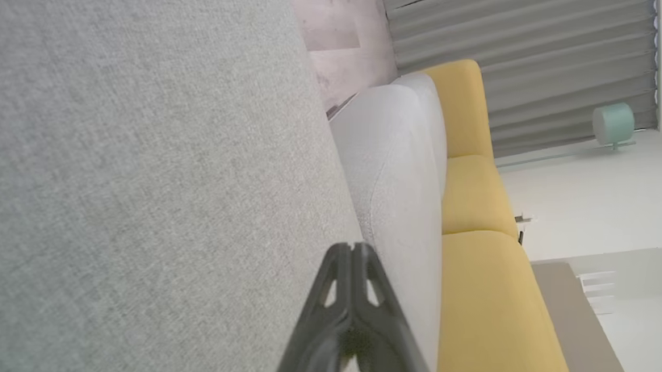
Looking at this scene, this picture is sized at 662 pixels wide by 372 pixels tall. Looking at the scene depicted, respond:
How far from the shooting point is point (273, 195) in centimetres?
24.6

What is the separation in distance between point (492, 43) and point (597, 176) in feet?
4.629

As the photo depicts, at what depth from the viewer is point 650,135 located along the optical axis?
3.122m

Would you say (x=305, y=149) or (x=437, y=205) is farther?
(x=437, y=205)

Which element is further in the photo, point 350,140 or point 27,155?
point 350,140

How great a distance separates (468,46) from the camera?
11.126 feet

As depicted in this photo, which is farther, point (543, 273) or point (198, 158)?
point (543, 273)

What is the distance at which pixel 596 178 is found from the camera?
2.590 meters

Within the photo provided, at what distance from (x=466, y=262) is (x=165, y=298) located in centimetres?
143.7

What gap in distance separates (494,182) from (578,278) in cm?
68.1

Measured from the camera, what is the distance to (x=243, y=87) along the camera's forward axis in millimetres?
244

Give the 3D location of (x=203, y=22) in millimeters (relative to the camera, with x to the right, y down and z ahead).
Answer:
(-68, -88, 222)

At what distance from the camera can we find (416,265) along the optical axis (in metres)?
0.774

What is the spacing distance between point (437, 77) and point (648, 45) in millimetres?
1824

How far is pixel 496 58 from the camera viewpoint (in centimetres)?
336.7

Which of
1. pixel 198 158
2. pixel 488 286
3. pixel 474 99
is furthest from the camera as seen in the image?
pixel 474 99

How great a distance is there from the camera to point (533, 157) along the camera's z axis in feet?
11.018

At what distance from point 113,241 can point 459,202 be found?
1.983 m

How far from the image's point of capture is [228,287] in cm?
18.8

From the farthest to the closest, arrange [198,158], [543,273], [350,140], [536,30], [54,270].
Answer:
[536,30]
[543,273]
[350,140]
[198,158]
[54,270]

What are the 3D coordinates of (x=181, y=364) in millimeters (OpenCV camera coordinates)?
(-60, 71, 153)

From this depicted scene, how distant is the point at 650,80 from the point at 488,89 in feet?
4.186

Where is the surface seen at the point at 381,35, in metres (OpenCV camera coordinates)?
(0.384, -1.133, 3.064)
